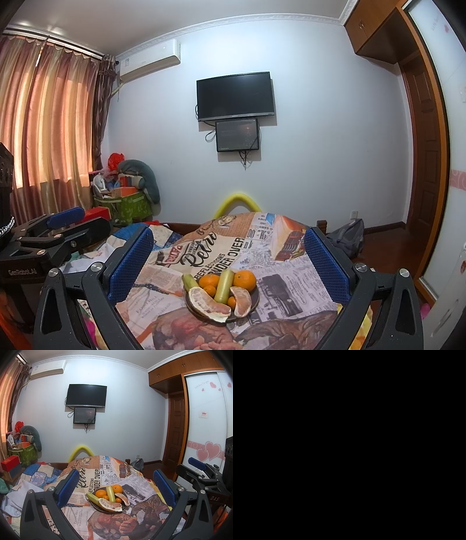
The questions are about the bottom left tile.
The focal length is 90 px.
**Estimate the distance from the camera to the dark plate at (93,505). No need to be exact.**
The range from the camera to the dark plate at (93,505) is 1 ft.

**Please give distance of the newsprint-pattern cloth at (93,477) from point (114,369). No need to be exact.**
A string stretched from the newsprint-pattern cloth at (93,477) to point (114,369) would measure 7 ft.

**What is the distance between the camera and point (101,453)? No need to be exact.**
The range from the camera to point (101,453) is 6 ft.

